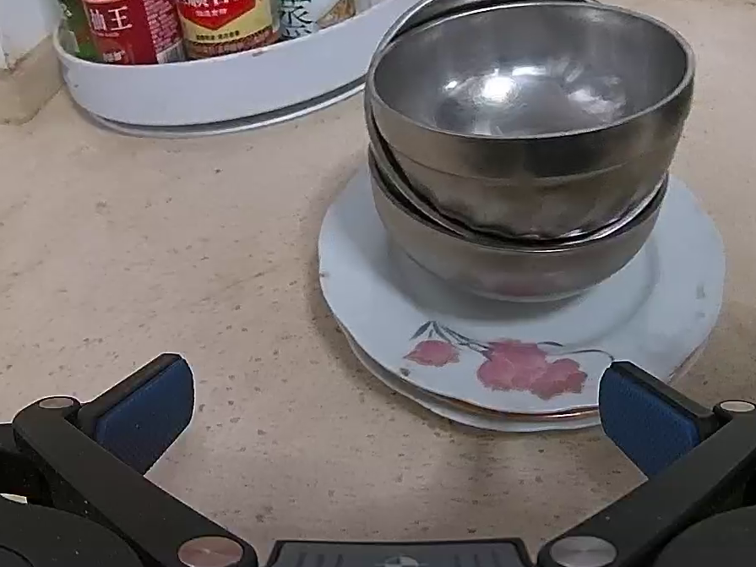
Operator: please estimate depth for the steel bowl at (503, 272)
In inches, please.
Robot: 8.2 inches
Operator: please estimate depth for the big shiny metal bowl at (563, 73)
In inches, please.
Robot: 9.4 inches
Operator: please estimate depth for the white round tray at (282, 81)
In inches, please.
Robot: 15.3 inches
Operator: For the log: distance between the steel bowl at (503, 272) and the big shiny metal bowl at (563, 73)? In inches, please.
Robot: 3.4 inches
